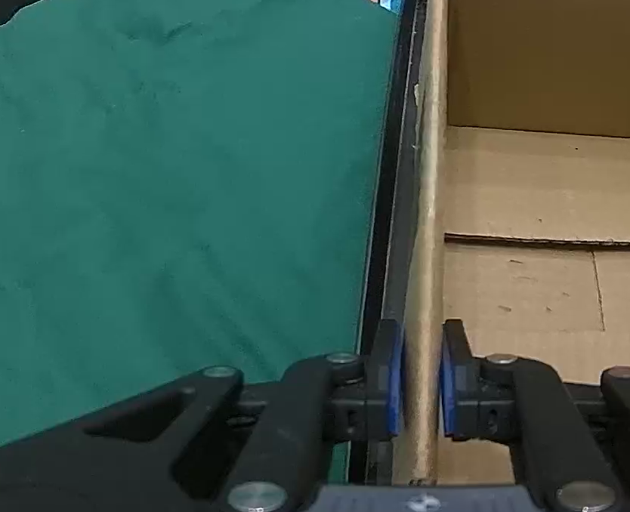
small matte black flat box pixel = not in frame
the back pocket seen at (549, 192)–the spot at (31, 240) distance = not found
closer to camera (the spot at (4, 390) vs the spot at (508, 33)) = the spot at (508, 33)
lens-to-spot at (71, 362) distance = 24.1 cm
